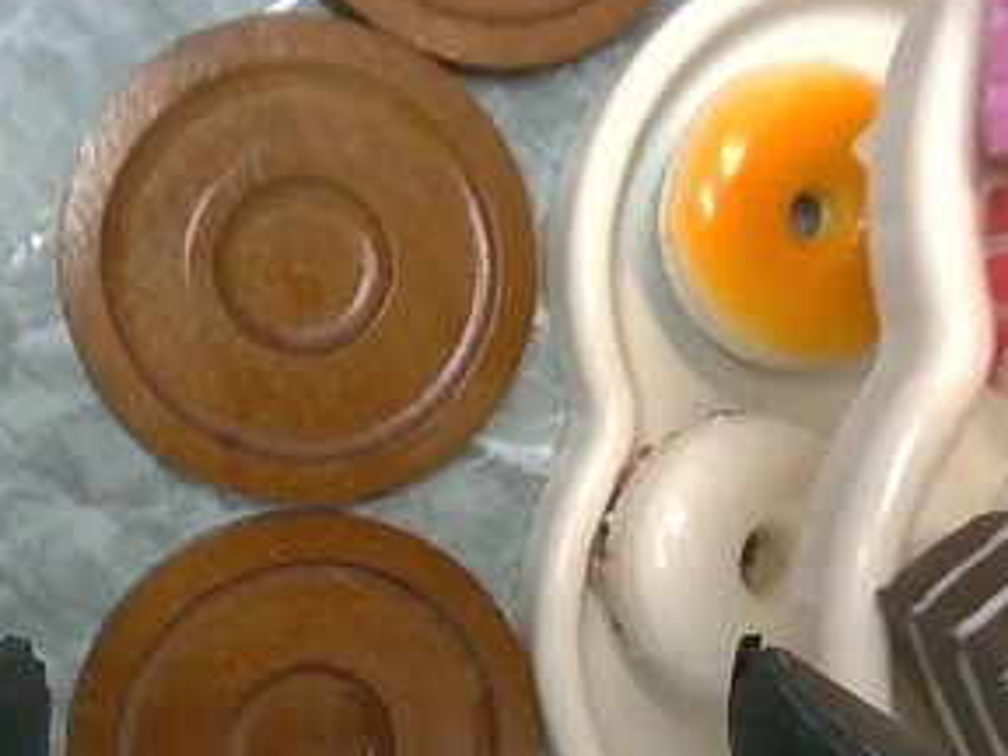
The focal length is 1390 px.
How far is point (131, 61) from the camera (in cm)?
30.8
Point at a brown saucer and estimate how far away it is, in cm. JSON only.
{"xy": [306, 736], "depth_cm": 31.9}
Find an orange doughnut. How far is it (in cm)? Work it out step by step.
Location: (764, 215)
Edges: (770, 68), (770, 362)
Apparent span = 362 - 68 = 294 px
Actual span ≈ 6.6 cm
Distance = focal length × actual span / apparent span = 1390 × 6.6 / 294 = 31.2 cm
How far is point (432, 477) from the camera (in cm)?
33.1
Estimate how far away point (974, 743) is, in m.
0.20
